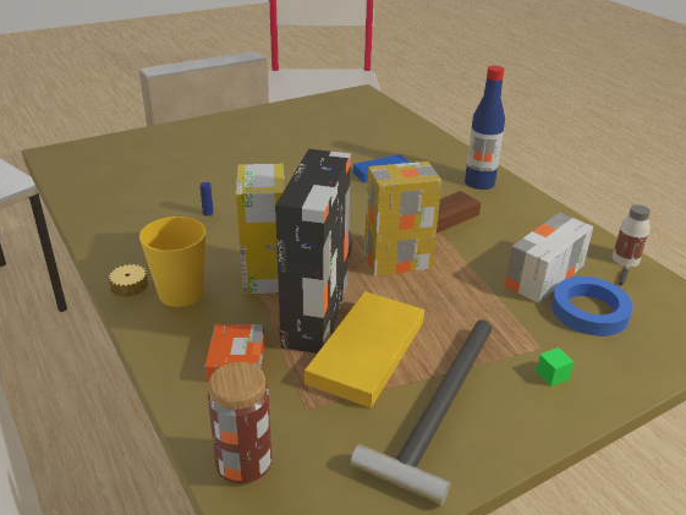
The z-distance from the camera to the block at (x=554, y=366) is 35.9 inches.
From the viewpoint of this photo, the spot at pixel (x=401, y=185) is 40.9 inches away.
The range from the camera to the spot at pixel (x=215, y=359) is 36.2 inches.
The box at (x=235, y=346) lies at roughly 37.0 inches from the camera.
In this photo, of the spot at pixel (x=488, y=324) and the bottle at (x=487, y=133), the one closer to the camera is the spot at pixel (x=488, y=324).
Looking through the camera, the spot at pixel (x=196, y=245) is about 39.2 inches away.
